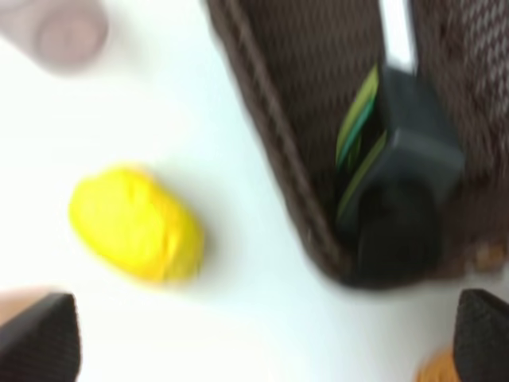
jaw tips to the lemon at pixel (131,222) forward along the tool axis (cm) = 12.8
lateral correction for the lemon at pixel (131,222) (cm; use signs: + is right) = -6.9
